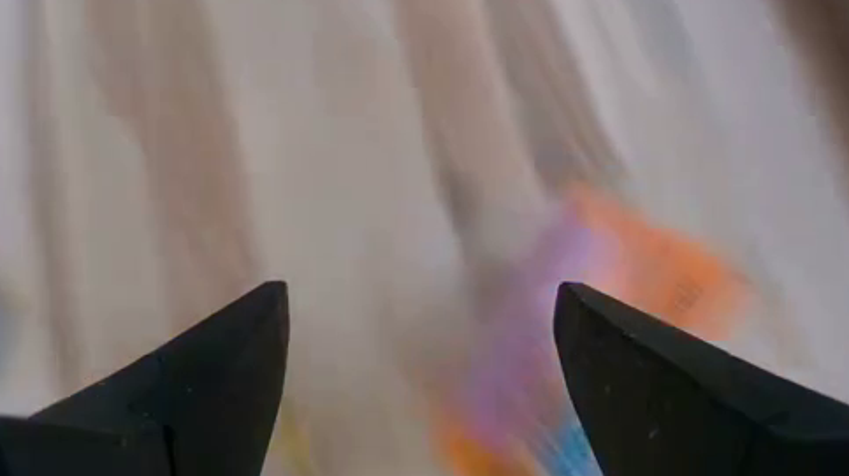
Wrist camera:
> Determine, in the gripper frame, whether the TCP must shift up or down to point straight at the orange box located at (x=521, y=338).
down
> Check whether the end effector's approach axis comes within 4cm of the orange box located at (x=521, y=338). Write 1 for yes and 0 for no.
0
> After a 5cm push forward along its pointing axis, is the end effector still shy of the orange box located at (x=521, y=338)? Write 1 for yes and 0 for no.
1
